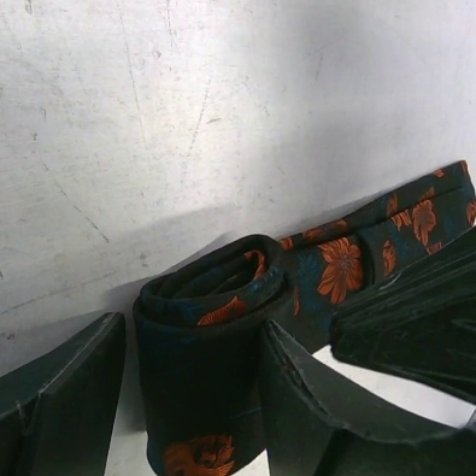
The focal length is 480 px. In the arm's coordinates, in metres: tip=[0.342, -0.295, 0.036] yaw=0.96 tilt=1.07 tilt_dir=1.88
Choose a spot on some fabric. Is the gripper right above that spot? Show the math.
Fabric: pixel (200, 315)
Where the gripper would land: (188, 327)
Gap right in the picture ≈ -0.010 m (as if seen from straight overhead; perspective puts the point's pixel right of the landing spot)
Gap up in the picture ≈ 0.007 m
Picture right, in the arm's axes = (cos(yaw), sin(yaw)) = (cos(0.96), sin(0.96)) = (0.574, 0.819)
Picture up, in the arm's axes = (-sin(yaw), cos(yaw)) = (-0.819, 0.574)
Move = gap right * picture right + gap up * picture up = -0.010 * (0.574, 0.819) + 0.007 * (-0.819, 0.574) = (-0.011, -0.004) m
New position = tip + move = (0.342, -0.295) + (-0.011, -0.004) = (0.331, -0.299) m
Length of the move = sqrt((-0.011)^2 + (-0.004)^2) = 0.012 m
Lined up (within 0.02 m)? 0.012 < 0.02, so yes
